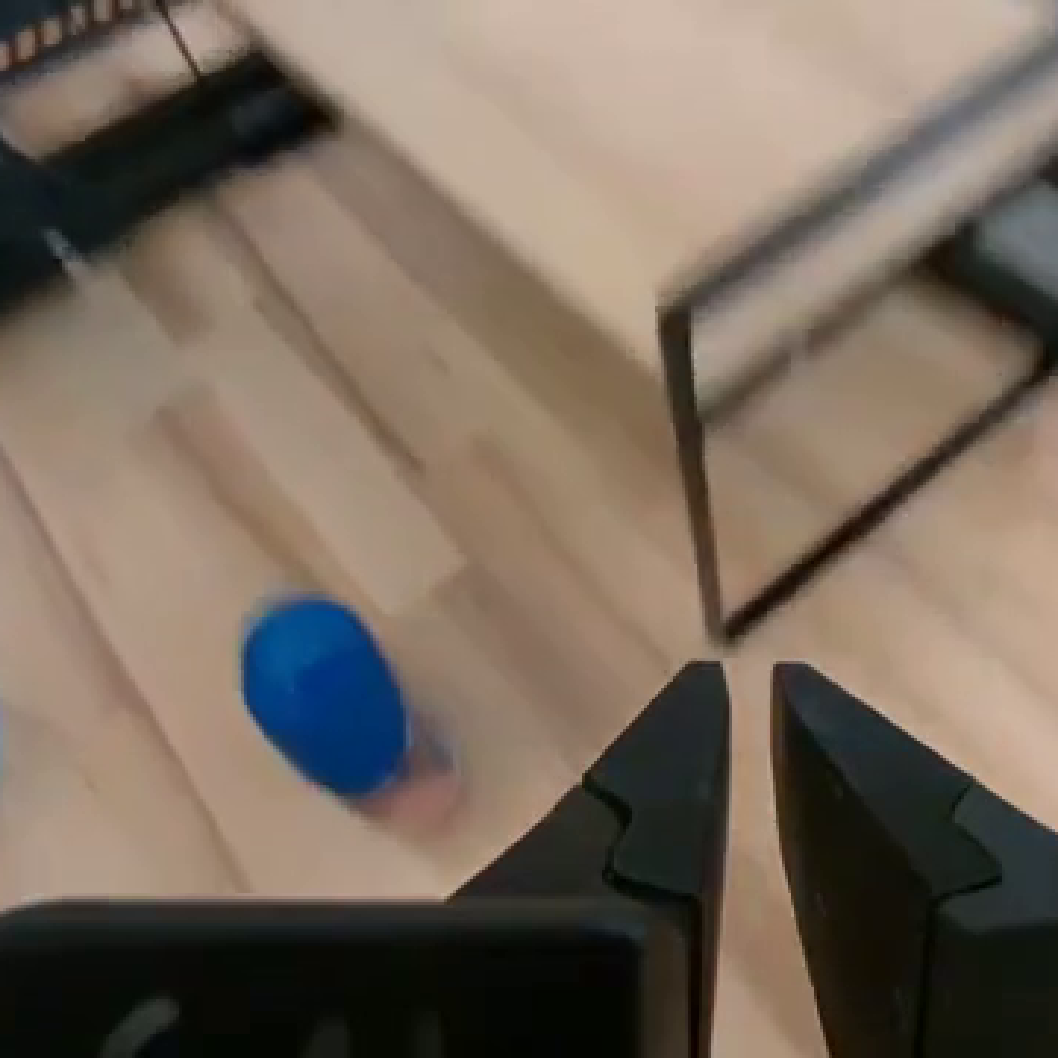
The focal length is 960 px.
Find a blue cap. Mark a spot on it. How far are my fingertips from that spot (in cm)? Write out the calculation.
Where the fingertips would meet: pixel (763, 697), depth ≈ 10.9 cm
Blue cap: pixel (324, 695), depth ≈ 27.1 cm
Ahead = object depth - fingertip depth = 27.1 - 10.9 = 16.2 cm
Right of the fingertips ≈ -10.9 cm
Down from the fingertips ≈ 2.7 cm
Total distance = √(ahead² + right² + down²) = √(16.2² + (-10.9)² + 2.7²) = 19.7 cm
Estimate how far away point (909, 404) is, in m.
0.42
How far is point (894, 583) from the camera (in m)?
0.38
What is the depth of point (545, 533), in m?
0.40
